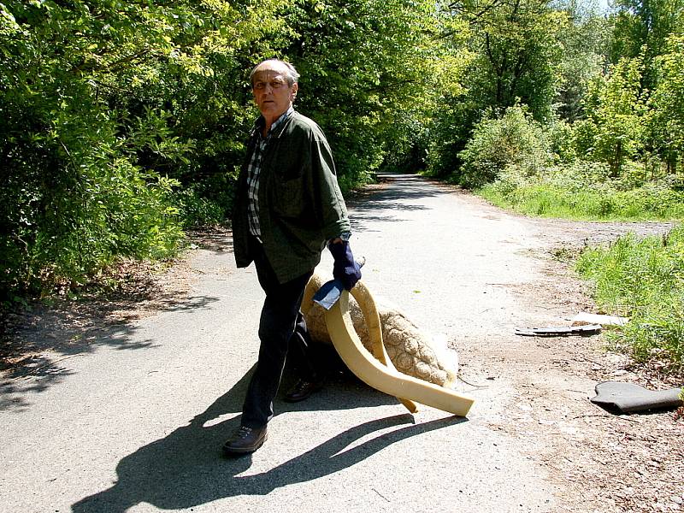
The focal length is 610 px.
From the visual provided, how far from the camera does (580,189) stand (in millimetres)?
20547

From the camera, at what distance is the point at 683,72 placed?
22234mm

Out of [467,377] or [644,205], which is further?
[644,205]

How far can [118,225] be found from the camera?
643 centimetres

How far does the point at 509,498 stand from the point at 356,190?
26.7m

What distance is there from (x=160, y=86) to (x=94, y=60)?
16.2ft

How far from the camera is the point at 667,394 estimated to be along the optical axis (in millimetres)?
4008

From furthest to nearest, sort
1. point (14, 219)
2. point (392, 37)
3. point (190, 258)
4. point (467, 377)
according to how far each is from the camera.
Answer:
point (392, 37) > point (190, 258) > point (14, 219) > point (467, 377)

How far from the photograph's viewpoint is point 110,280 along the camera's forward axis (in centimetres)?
741

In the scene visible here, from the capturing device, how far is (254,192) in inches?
140

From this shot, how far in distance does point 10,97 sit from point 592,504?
5282 millimetres

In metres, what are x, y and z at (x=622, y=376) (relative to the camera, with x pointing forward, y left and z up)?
(4.57, -2.10, -0.90)

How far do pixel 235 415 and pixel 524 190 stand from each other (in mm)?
19562

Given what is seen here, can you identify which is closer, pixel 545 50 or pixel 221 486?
pixel 221 486

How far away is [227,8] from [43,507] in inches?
256

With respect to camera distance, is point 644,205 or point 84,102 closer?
point 84,102

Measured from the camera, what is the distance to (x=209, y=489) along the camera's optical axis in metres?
3.04

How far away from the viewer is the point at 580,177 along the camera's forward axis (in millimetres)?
21672

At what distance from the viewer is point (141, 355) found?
5.23 m

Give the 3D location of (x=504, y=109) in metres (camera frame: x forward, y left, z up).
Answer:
(37.25, -9.88, 8.94)

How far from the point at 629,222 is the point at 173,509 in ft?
51.4

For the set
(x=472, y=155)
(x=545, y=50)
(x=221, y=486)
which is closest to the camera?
(x=221, y=486)

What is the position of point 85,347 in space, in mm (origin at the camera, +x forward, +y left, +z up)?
(5465, 2291, -815)
